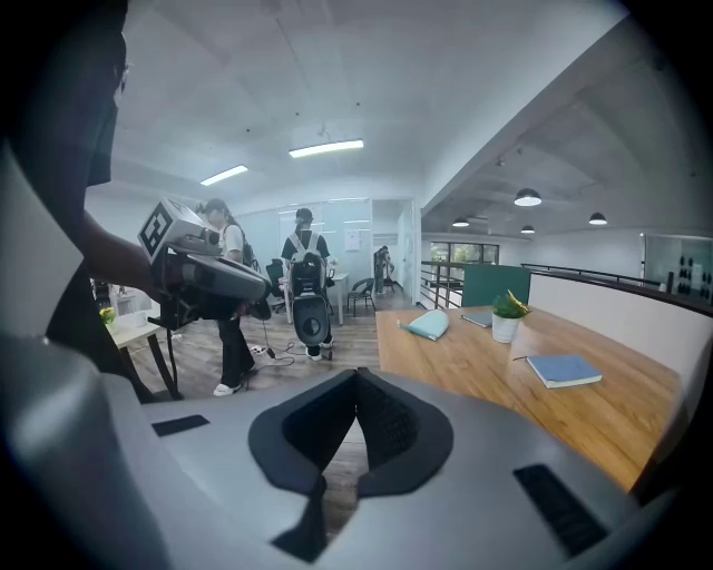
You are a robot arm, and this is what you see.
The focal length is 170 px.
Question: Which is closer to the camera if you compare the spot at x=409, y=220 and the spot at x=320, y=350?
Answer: spot at x=320, y=350

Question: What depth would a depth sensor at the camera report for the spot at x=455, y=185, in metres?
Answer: 2.04

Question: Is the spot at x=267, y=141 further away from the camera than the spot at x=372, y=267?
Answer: no

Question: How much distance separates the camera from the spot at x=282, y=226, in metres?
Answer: 3.62

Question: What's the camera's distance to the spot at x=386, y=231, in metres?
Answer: 4.06

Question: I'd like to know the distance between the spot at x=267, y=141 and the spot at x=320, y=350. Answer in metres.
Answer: 3.42

